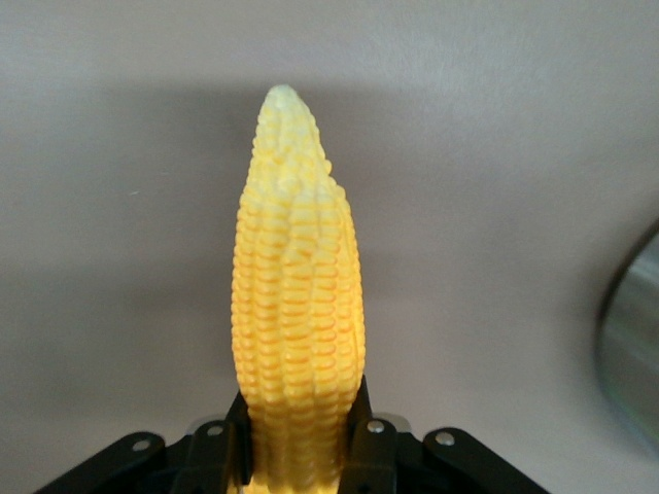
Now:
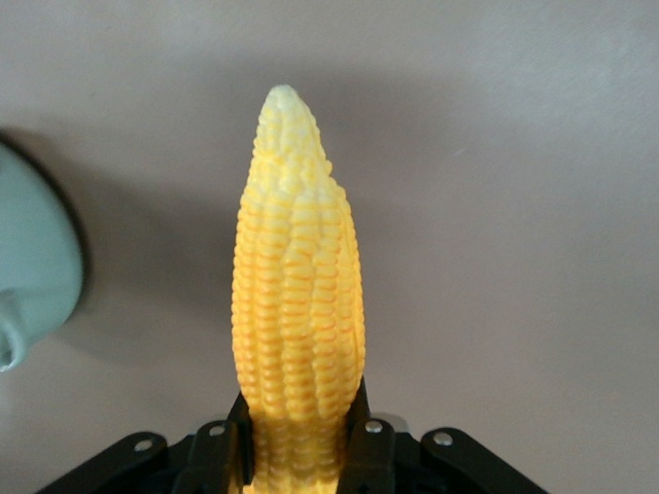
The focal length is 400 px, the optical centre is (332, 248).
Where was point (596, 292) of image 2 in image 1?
hidden
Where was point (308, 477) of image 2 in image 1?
moved
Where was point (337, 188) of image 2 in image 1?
moved
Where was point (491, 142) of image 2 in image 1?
[155, 184]
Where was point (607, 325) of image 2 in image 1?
hidden
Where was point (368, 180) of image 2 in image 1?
[38, 252]
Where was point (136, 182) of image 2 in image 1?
out of view
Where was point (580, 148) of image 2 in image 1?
hidden
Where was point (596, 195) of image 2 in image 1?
hidden
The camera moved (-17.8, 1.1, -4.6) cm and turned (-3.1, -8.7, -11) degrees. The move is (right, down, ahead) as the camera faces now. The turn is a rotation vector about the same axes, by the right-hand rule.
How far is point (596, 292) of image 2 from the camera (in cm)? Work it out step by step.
Match in image 1: hidden, so can't triangulate
Depth by eye ~ 31.5 cm
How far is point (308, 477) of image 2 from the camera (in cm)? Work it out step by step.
Match in image 1: it moved, so can't triangulate
Depth by eye ~ 12.3 cm
